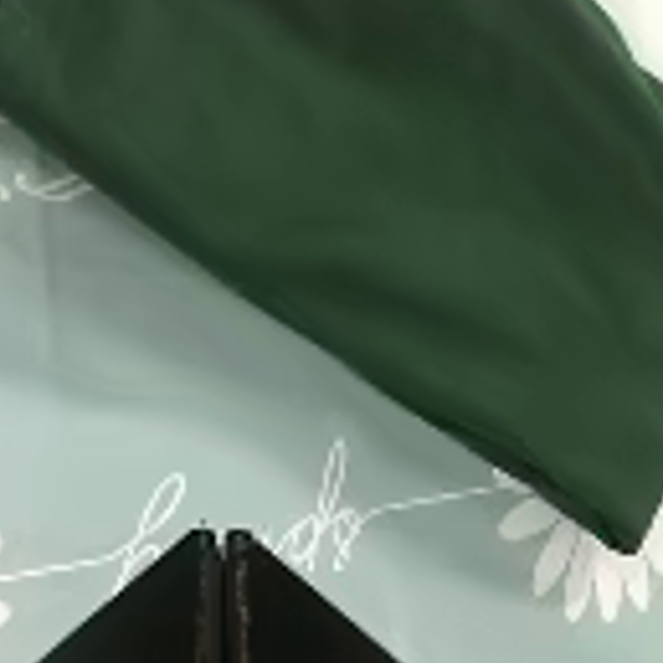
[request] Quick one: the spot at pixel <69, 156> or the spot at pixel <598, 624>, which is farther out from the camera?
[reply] The spot at pixel <598, 624>.
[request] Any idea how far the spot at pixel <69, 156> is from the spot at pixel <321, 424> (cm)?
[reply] 12.6 cm.
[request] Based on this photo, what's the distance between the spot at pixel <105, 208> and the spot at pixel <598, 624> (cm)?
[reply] 25.7 cm.
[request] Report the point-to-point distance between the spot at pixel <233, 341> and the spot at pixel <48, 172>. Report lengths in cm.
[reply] 8.1 cm.
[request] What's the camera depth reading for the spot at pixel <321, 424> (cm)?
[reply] 41.9 cm.
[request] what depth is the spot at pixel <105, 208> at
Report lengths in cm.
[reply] 37.8 cm.
